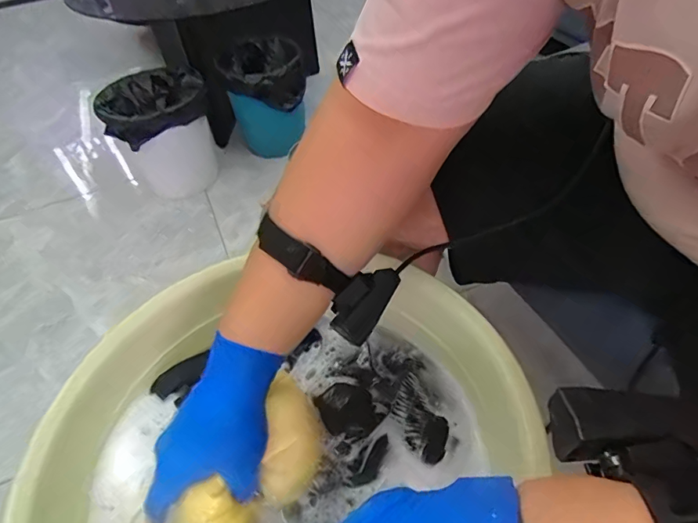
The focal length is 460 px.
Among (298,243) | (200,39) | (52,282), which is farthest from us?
(200,39)

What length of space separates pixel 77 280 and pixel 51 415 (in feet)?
3.312

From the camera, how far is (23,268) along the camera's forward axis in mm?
1393

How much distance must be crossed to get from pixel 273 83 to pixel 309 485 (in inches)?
46.95

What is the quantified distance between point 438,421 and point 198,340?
0.279 m

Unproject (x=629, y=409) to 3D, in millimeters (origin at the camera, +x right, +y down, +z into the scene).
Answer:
(135, 72, 218)

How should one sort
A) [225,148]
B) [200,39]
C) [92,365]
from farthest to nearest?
1. [225,148]
2. [200,39]
3. [92,365]

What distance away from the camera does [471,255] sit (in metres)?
0.501

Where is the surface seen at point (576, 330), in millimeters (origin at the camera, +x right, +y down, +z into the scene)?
(289, 88, 573)

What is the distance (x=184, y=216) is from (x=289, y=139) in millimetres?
431

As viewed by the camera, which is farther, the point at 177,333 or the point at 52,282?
the point at 52,282

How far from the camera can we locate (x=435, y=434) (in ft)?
1.407

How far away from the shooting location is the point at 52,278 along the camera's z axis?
1.297m

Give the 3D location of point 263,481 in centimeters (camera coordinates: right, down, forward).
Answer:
(-7.3, 18.8, 39.3)

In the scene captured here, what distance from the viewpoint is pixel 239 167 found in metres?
1.550

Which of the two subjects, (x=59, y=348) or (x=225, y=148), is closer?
(x=59, y=348)

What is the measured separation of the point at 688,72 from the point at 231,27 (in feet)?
5.077

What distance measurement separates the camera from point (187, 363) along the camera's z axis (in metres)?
0.491

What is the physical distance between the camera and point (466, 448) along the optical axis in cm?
42.0

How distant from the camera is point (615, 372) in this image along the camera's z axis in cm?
55.1

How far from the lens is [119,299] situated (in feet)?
3.878

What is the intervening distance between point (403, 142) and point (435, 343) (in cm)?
21.3
